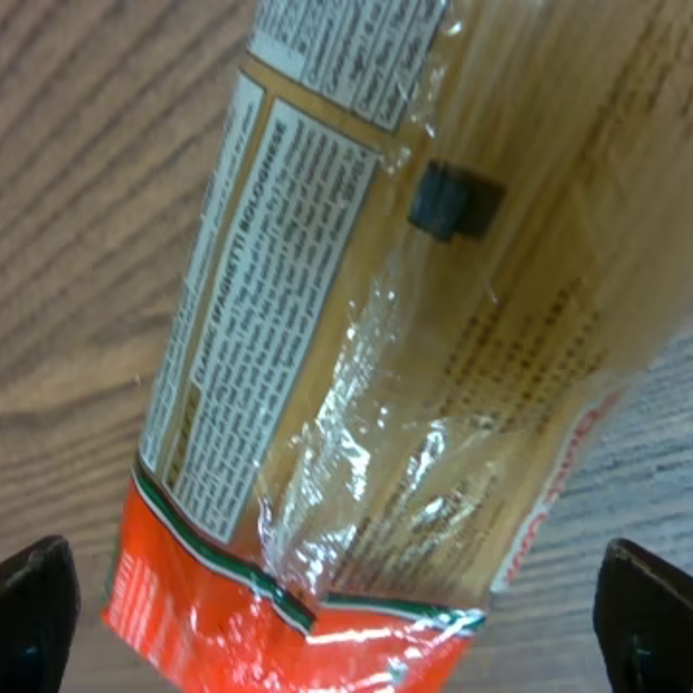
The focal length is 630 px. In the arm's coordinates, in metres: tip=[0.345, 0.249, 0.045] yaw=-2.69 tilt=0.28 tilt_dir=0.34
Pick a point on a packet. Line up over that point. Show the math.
Packet: pixel (499, 166)
Spot straight below the gripper: (347, 534)
Gap right in the picture ≈ 0.018 m
Gap up in the picture ≈ 0.059 m
Picture right, in the arm's axes = (cos(yaw), sin(yaw)) = (cos(-2.69), sin(-2.69)) = (-0.900, -0.436)
Picture up, in the arm's axes = (-sin(yaw), cos(yaw)) = (0.436, -0.900)
Move = gap right * picture right + gap up * picture up = 0.018 * (-0.900, -0.436) + 0.059 * (0.436, -0.900) = (0.010, -0.061) m
Target = tip + move = (0.345, 0.249) + (0.010, -0.061) = (0.355, 0.188) m
Length of the move = sqrt(0.010^2 + (-0.061)^2) = 0.062 m
Already lined up (within 0.02 m)? 0.062 >= 0.02, so no
